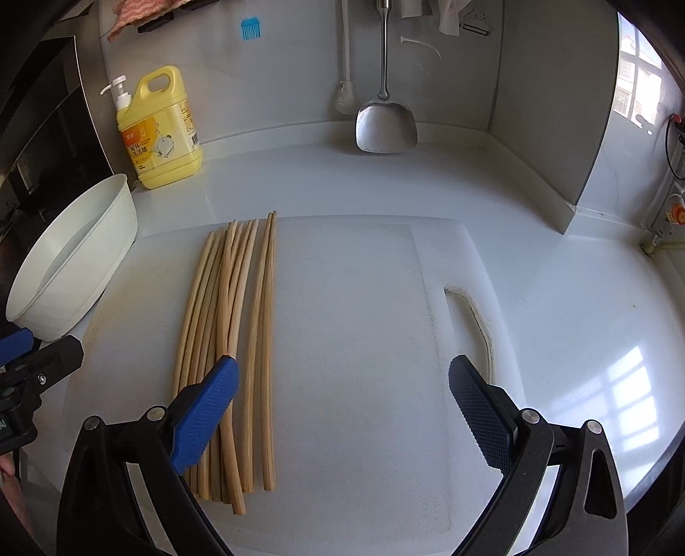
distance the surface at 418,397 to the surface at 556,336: 14.3 centimetres
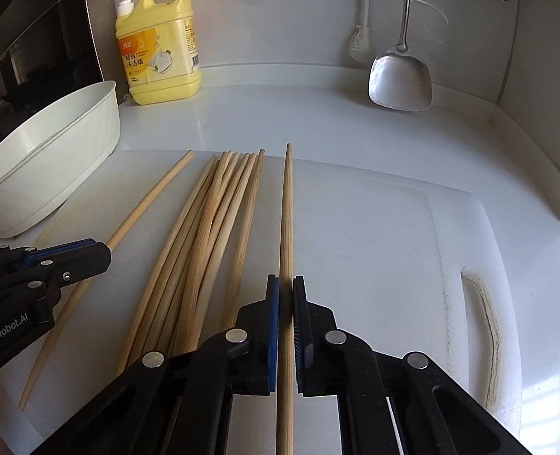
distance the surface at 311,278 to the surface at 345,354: 7.8 centimetres
